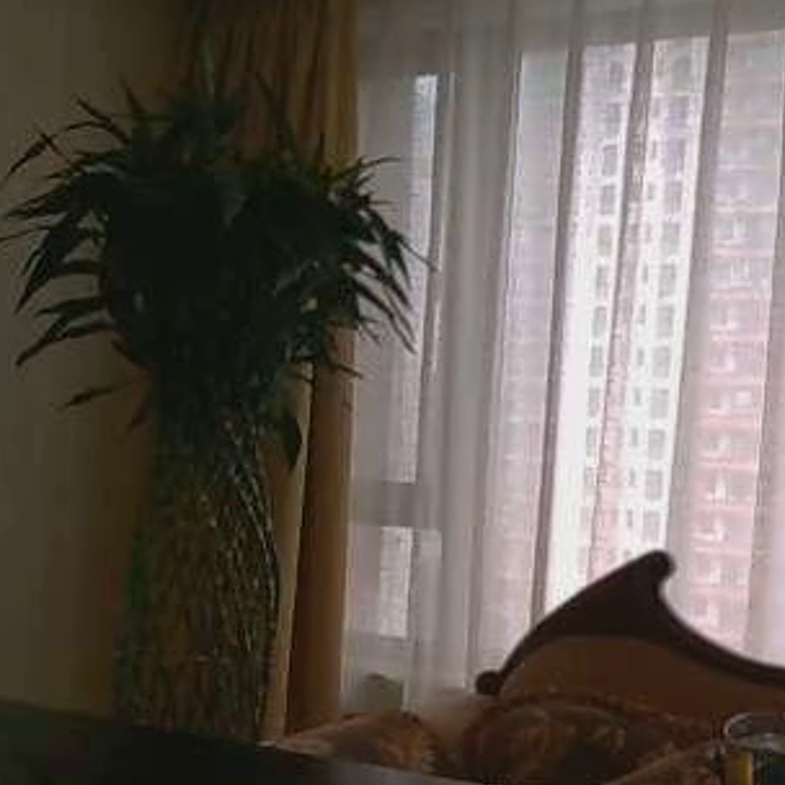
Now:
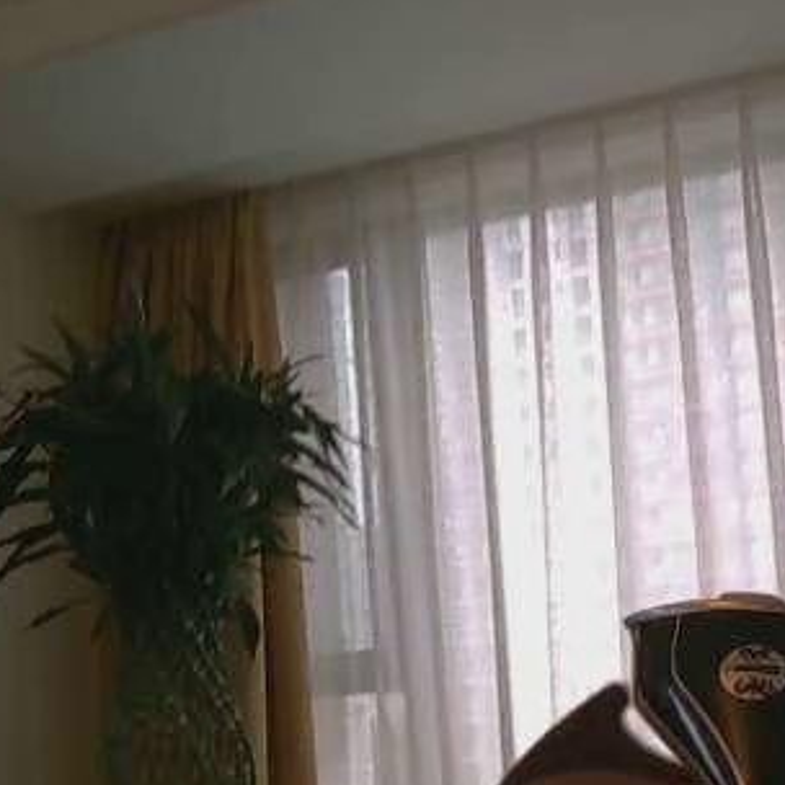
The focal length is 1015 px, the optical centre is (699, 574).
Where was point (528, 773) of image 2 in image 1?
[555, 629]
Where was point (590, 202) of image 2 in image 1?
[703, 39]
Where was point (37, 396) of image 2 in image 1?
[93, 158]
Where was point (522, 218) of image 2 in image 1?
[628, 45]
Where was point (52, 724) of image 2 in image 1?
[88, 510]
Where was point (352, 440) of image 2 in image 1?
[420, 259]
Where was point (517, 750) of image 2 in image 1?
[548, 607]
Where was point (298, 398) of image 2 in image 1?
[366, 203]
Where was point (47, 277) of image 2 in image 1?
[121, 39]
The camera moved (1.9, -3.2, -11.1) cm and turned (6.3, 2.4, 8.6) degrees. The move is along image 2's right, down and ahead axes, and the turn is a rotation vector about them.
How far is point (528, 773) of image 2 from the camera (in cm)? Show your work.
Same point in image 1: (555, 629)
Lens distortion: small
Corrected for the turn = (555, 629) rotated by (-6.3, -2.4, -8.6) degrees = (528, 767)
Parallax in y = 767 - 773 = -6 px, too small to triangulate
Depth by eye ≈ 195.2 cm
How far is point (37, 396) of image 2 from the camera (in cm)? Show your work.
Same point in image 1: (93, 158)
Lens distortion: too large to triangulate
Depth by eye ≈ 204.3 cm
